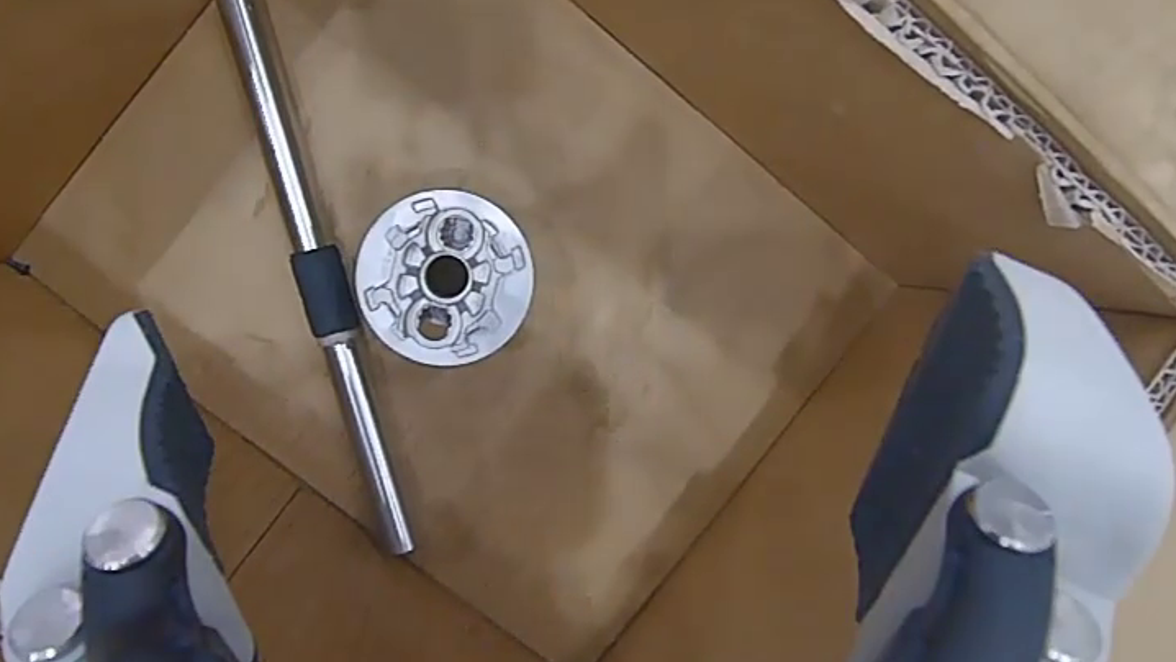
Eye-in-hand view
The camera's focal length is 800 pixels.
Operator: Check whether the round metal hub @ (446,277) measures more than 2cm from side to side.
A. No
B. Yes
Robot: B
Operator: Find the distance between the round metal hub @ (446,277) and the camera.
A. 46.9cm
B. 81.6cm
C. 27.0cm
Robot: C
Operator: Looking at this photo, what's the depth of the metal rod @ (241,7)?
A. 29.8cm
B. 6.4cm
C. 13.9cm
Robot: A
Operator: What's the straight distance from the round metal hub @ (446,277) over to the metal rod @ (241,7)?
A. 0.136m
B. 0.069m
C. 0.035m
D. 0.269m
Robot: A
